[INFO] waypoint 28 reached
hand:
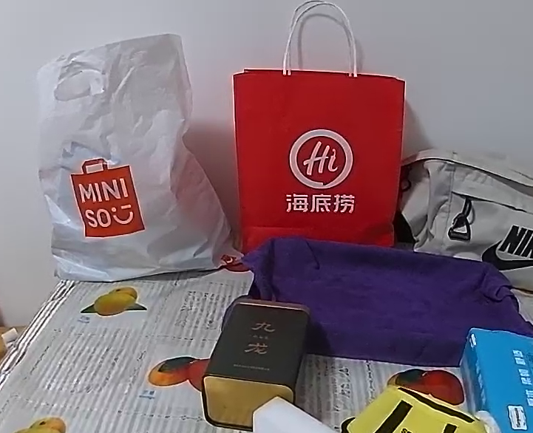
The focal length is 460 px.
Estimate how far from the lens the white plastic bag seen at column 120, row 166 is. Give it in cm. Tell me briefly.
Somewhere near 53.4 centimetres.
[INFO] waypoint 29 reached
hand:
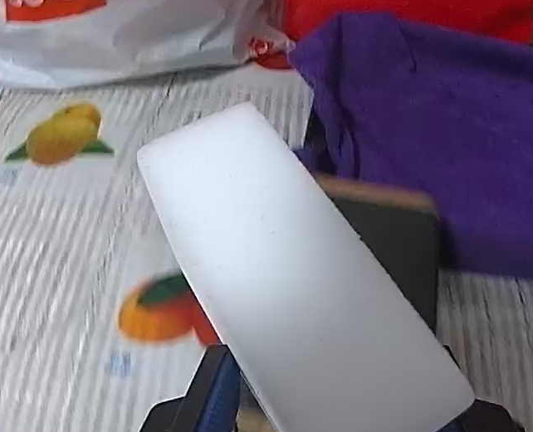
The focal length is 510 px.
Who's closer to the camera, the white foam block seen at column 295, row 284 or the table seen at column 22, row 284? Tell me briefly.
The white foam block is closer to the camera.
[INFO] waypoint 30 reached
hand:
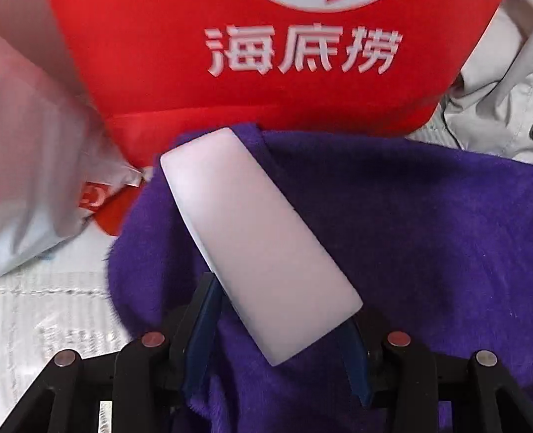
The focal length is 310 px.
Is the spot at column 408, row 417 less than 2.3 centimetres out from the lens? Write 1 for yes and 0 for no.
0
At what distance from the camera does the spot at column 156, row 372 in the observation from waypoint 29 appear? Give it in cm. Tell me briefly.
About 25.2 centimetres.
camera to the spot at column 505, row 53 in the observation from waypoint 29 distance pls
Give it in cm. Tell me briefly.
The depth is 38.2 centimetres.
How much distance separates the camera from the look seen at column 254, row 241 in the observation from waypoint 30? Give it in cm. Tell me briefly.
8.9 centimetres.
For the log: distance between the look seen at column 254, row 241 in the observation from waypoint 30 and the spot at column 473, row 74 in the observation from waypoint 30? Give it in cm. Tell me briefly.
I'd say 20.6 centimetres.
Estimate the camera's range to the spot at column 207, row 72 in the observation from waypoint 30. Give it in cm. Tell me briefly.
About 13.4 centimetres.
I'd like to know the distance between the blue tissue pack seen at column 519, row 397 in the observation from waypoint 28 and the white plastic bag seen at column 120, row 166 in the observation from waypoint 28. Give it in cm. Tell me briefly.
Around 49.3 centimetres.
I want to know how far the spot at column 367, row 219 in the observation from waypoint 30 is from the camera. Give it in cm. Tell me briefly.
The depth is 19.0 centimetres.
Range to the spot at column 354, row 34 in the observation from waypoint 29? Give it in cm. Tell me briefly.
About 38.8 centimetres from the camera.
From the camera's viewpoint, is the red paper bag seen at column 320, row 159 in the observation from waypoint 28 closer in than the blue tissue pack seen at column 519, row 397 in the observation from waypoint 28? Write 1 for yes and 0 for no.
0
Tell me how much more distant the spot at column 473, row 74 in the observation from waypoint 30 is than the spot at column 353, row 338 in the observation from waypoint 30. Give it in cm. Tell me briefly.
Around 8.8 centimetres deeper.
